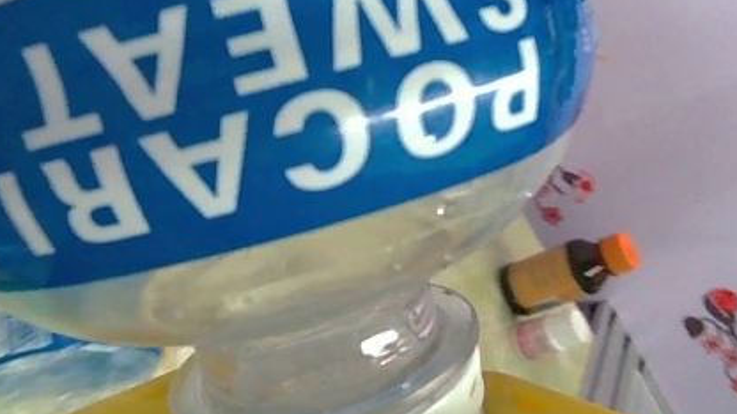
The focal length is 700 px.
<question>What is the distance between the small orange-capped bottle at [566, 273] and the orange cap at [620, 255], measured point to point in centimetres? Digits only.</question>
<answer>4.1</answer>
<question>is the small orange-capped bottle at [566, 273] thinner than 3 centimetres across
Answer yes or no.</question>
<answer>no</answer>
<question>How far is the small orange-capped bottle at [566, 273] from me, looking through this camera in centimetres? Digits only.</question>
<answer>51.1</answer>
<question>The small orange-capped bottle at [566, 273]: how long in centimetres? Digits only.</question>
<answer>10.5</answer>
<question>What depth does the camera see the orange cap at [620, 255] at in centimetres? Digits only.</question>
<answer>50.2</answer>
